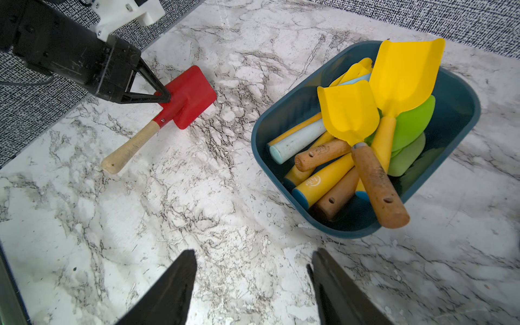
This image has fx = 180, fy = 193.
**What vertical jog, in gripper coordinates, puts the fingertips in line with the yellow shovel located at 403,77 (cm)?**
7.0 centimetres up

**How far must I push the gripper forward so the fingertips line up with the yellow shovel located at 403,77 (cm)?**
around 19.4 centimetres

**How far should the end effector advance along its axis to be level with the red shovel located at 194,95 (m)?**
around 0.254 metres

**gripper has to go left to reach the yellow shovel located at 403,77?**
no

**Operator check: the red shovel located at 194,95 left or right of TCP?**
left

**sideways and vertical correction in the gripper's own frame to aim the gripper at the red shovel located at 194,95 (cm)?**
10.2 centimetres left, 3.8 centimetres up

